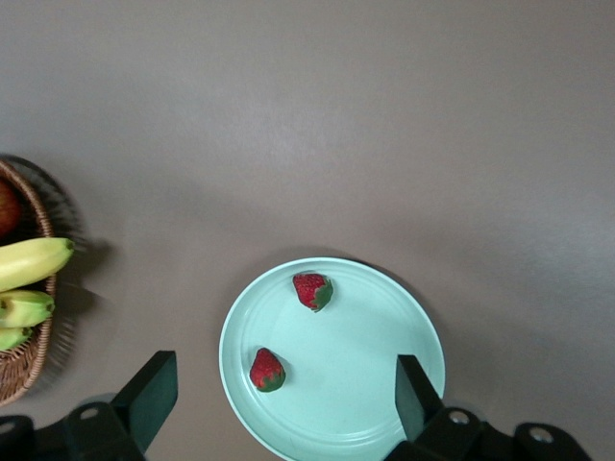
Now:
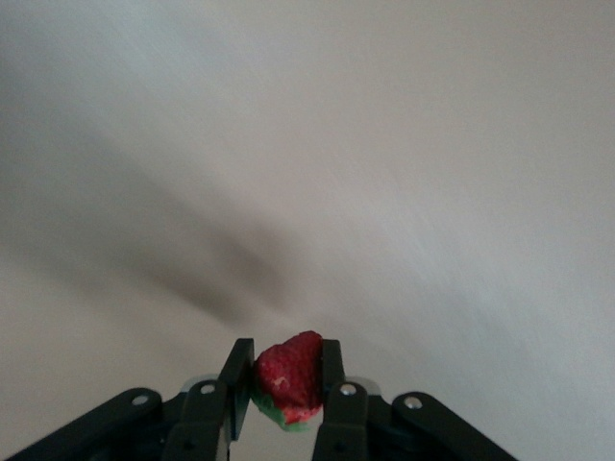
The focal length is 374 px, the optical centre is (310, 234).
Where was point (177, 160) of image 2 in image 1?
[601, 362]
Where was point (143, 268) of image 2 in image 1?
[591, 426]
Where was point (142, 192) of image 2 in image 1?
[582, 383]
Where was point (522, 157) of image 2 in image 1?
out of view
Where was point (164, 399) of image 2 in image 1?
on the gripper
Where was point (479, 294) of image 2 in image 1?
out of view
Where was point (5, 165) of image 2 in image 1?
[500, 383]
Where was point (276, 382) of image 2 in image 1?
moved
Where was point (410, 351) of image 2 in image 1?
out of view
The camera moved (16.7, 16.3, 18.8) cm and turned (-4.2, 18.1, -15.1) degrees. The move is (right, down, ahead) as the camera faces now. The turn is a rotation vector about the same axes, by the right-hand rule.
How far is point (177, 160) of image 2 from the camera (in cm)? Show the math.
Match in image 1: (601, 362)
Lens distortion: small
Corrected for the turn = (601, 362) rotated by (4.2, -18.1, 15.1) degrees = (411, 361)
Disparity in x = 411 - 177 = 234 px
Pixels from centre = 411 - 310 = 101 px
Depth = (focal length * move right - pixels from centre * move ahead) / disparity = (374 * 16.7 - 101 * 18.8) / 234 = (6245.8 - 1898.8) / 234 = 4347 / 234 = 18.6 cm
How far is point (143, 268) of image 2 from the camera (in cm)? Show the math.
Match in image 1: (591, 426)
Lens distortion: small
Corrected for the turn = (591, 426) rotated by (4.2, -18.1, 15.1) degrees = (389, 410)
Disparity in x = 389 - 143 = 246 px
Pixels from centre = 389 - 310 = 79 px
Depth = (focal length * move right - pixels from centre * move ahead) / disparity = (374 * 16.7 - 79 * 18.8) / 246 = (6245.8 - 1485.2) / 246 = 4760.6 / 246 = 19.4 cm
